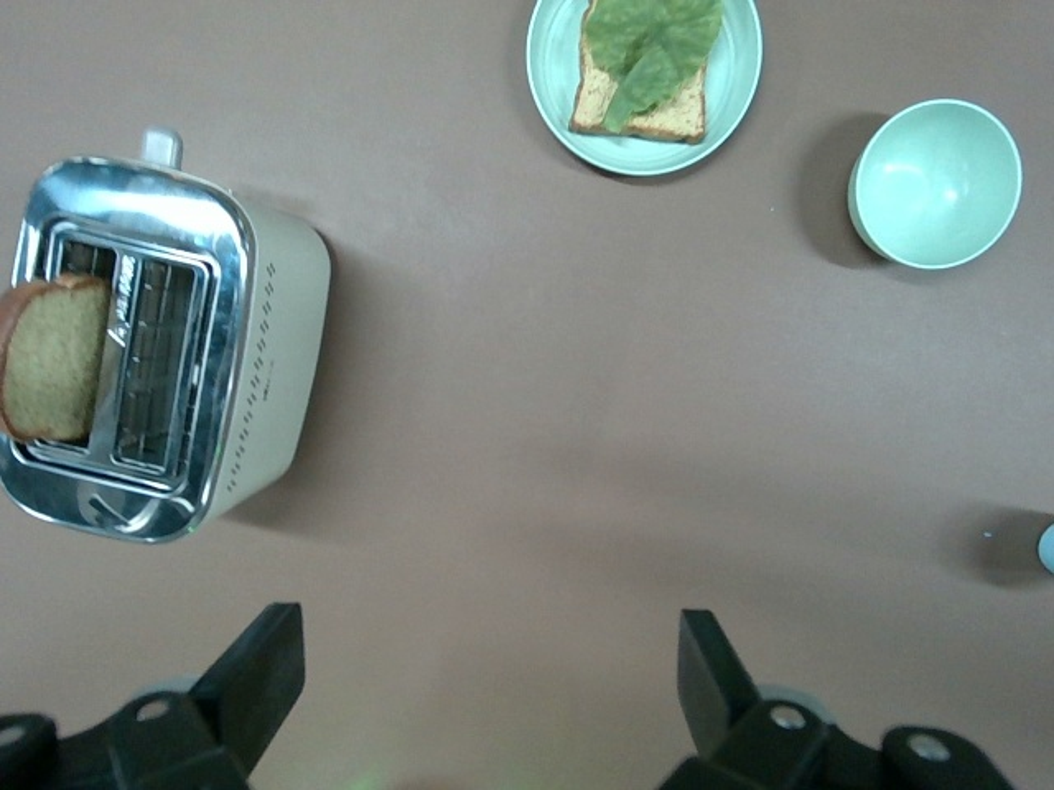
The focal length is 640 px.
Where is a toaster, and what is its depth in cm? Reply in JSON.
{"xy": [218, 278], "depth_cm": 41.4}
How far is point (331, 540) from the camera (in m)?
0.618
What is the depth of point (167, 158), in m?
0.452
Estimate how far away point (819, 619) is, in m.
0.624
